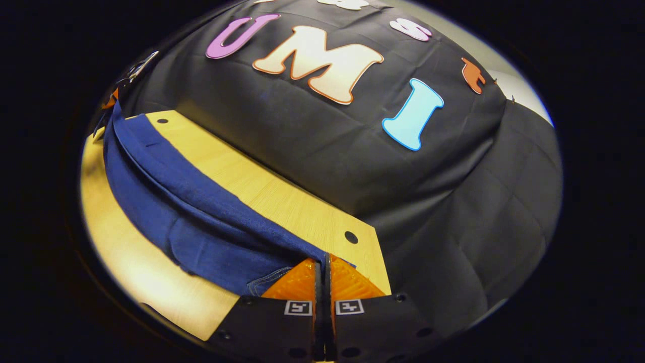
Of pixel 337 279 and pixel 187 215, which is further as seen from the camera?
pixel 187 215

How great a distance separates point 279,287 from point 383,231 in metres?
0.70

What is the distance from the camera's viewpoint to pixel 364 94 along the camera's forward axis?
0.38 meters

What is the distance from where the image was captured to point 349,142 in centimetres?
46.2

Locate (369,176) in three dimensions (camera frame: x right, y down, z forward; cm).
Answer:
(15.5, -3.5, 52.5)

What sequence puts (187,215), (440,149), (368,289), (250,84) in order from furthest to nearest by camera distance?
1. (440,149)
2. (250,84)
3. (187,215)
4. (368,289)

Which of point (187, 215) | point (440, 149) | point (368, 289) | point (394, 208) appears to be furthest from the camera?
point (394, 208)

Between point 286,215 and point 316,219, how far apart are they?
0.10 m

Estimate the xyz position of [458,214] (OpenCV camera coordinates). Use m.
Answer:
(0.613, 0.147, 0.528)

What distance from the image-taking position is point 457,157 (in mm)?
488

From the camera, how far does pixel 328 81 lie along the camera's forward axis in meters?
0.36

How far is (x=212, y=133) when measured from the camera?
46.4 centimetres

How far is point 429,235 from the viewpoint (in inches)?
24.53

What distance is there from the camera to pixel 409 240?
0.70 metres

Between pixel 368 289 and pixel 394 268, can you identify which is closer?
pixel 368 289

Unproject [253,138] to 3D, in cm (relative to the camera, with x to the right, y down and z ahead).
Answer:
(-22.2, -16.9, 45.7)

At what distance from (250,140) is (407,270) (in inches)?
36.83

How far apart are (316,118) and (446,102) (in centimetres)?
47.9

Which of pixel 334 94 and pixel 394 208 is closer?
pixel 334 94

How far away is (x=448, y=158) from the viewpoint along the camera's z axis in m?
0.49

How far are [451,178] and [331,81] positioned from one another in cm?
64.6

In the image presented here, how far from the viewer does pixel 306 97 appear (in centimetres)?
38.9

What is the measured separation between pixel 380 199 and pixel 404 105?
1.298 feet
